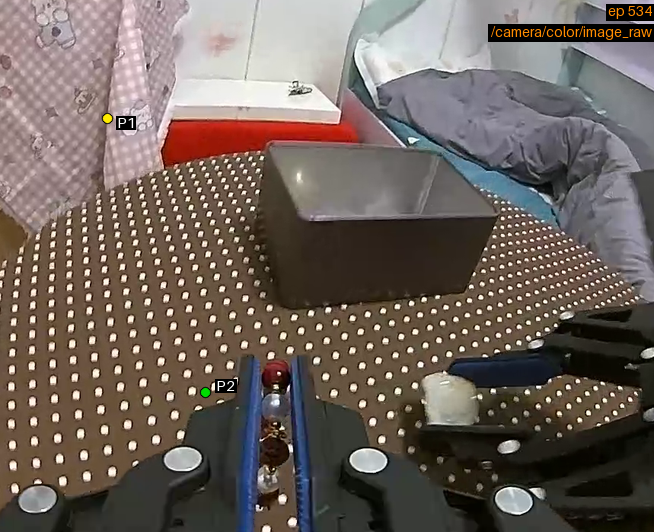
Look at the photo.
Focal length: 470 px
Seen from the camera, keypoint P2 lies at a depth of 228 mm.
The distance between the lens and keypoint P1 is 825 mm.
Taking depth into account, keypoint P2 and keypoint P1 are 787 mm apart.
